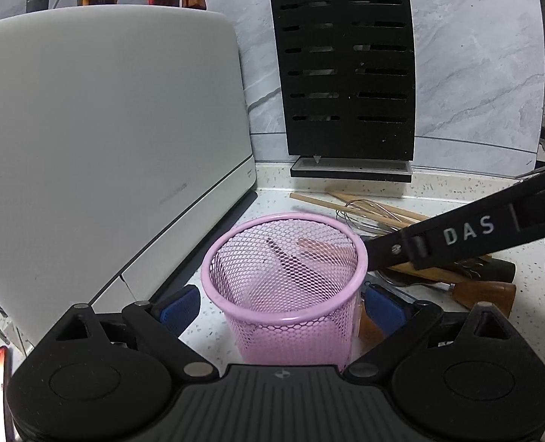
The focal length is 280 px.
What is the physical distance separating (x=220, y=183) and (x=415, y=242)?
0.244 metres

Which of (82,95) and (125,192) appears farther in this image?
(125,192)

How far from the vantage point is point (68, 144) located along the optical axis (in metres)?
0.144

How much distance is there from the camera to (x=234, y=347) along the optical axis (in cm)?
20.7

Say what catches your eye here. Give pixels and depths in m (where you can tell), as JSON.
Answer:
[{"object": "black slotted knife block", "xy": [344, 70], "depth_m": 0.280}, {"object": "wooden-handled knife", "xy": [484, 293], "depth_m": 0.178}, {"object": "pink mesh cup", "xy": [286, 290]}, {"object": "white appliance", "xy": [103, 150], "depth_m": 0.174}]

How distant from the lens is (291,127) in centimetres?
34.1

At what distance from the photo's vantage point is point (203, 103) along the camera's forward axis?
0.286 meters

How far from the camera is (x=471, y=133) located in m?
0.299

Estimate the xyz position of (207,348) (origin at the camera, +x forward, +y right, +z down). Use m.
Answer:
(0.208, -0.054, 0.104)

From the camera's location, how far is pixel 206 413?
0.153 ft

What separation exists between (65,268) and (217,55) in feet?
0.927

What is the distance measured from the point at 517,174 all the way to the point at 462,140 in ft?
0.363

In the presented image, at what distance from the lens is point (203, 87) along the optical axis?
0.280 meters

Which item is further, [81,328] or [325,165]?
[325,165]

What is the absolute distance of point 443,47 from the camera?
0.840ft

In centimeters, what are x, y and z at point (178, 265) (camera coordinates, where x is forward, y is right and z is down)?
(27.6, -9.7, 4.6)

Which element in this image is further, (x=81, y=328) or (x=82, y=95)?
(x=82, y=95)

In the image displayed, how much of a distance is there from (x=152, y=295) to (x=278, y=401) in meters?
0.225
